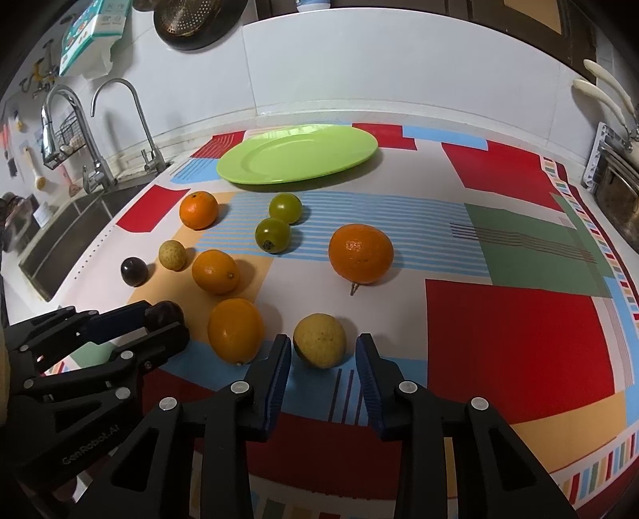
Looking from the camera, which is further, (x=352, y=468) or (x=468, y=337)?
(x=468, y=337)

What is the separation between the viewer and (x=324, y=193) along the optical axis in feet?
0.795

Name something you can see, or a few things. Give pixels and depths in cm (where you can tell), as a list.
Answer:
- orange [236,330]: 11.7 cm
- sink [60,236]
- yellow fruit [319,339]: 11.4 cm
- colander [196,20]

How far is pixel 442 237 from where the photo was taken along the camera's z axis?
187 mm

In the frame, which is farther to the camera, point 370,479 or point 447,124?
point 447,124

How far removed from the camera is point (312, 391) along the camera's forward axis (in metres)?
0.119

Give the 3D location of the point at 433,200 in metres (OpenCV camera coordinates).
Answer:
(0.111, -0.075, 0.224)

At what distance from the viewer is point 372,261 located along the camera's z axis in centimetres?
13.8

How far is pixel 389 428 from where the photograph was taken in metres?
0.063

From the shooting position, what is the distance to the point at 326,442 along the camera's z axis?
10.0 cm

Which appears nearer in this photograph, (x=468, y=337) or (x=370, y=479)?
(x=370, y=479)

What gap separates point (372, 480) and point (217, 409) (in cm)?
8.1

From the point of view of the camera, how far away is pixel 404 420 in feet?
0.213

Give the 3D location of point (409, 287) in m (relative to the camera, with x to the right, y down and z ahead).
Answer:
(0.058, 0.008, 0.157)

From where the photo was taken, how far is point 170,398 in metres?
0.064

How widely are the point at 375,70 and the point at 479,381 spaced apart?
44.2 centimetres

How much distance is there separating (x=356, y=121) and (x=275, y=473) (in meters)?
0.462
